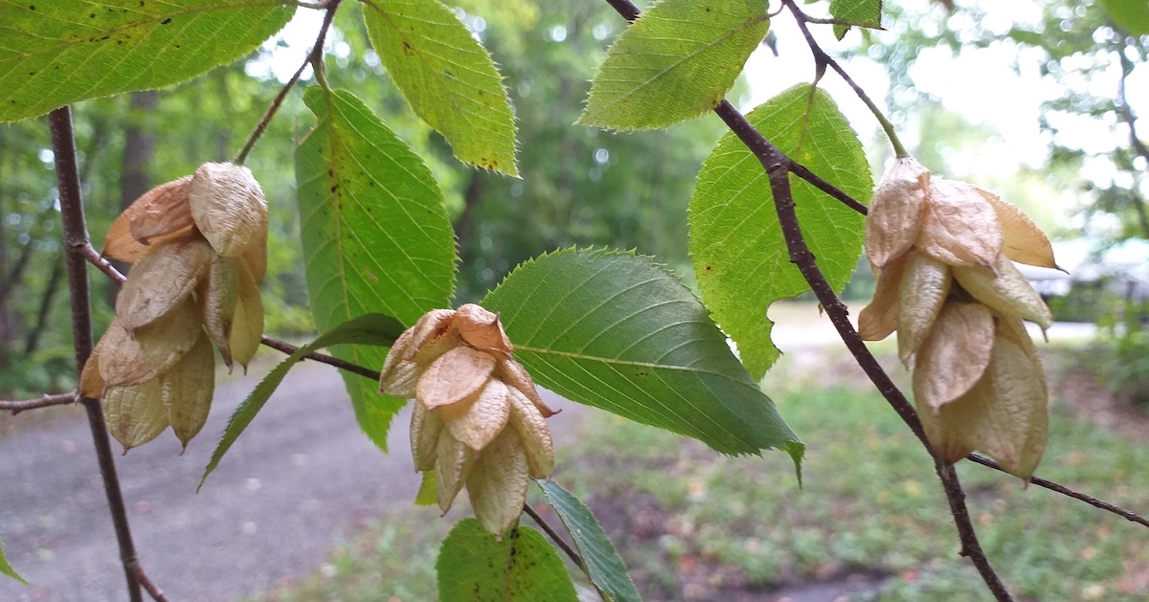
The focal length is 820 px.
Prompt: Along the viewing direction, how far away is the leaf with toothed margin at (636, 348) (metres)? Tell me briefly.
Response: Around 0.143 m.

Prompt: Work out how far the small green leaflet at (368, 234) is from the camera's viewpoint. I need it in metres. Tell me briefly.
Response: About 0.178 m from the camera.

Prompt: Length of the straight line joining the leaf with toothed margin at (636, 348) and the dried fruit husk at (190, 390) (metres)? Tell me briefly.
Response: Roughly 0.072 m.

